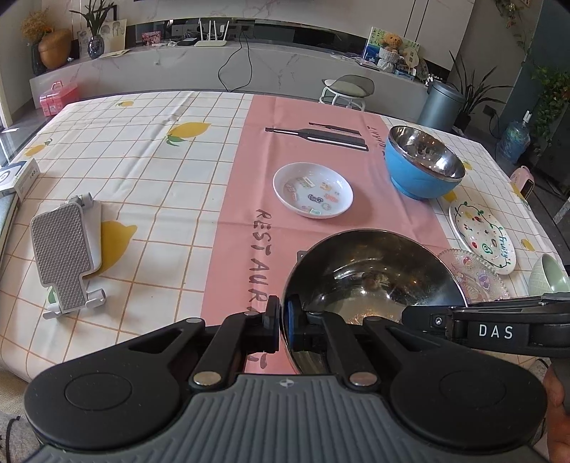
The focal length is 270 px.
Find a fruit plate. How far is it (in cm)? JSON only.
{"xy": [481, 233], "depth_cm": 33.0}
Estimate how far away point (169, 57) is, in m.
1.277
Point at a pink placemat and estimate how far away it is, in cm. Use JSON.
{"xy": [260, 237], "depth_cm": 26.9}
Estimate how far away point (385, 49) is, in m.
1.375
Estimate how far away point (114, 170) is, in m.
0.305
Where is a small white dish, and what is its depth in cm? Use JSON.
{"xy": [309, 188], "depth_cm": 32.6}
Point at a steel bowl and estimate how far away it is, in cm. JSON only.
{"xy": [355, 274], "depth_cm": 18.5}
